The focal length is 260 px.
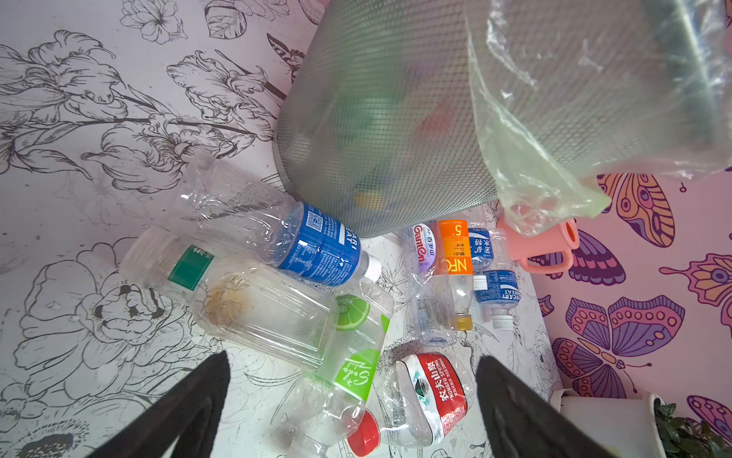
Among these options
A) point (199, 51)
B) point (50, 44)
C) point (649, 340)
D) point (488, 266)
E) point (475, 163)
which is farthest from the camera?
point (649, 340)

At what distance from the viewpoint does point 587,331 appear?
1.877 ft

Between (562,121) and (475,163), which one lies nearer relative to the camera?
(562,121)

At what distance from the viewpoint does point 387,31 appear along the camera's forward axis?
14.7 centimetres

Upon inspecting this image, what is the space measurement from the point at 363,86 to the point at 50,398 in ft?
0.911

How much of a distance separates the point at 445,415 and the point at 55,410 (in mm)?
333

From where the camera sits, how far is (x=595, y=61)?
0.326ft

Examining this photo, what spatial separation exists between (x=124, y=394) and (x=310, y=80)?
0.877 ft

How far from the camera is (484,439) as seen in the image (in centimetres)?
37.8

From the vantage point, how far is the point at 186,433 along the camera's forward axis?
76mm

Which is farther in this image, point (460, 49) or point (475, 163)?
point (475, 163)

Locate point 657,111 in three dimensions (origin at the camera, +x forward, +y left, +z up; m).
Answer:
(0.105, -0.125, 0.043)

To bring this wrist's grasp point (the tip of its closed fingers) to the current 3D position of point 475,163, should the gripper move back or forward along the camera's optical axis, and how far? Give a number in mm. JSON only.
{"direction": "forward", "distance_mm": 71}

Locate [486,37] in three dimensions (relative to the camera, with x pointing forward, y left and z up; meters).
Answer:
(0.111, -0.057, 0.075)

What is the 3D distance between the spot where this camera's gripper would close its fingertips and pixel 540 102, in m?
0.136

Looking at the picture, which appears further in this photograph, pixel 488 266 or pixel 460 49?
pixel 488 266

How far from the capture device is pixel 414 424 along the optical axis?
0.275 meters

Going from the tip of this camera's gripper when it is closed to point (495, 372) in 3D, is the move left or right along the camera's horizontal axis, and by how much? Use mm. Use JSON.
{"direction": "right", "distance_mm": 47}

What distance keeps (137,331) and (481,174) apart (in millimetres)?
275

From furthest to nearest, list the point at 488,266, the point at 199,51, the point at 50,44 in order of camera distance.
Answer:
1. the point at 488,266
2. the point at 199,51
3. the point at 50,44

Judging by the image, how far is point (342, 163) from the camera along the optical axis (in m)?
0.221

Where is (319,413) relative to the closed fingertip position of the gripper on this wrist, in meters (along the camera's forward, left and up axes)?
(0.111, 0.028, -0.092)

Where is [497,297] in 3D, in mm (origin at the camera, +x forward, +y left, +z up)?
(425, -238, -113)

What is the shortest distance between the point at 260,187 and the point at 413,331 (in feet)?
0.884

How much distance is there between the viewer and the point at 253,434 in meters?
0.219

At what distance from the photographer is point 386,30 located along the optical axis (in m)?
0.148

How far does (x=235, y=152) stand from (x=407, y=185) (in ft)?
0.625
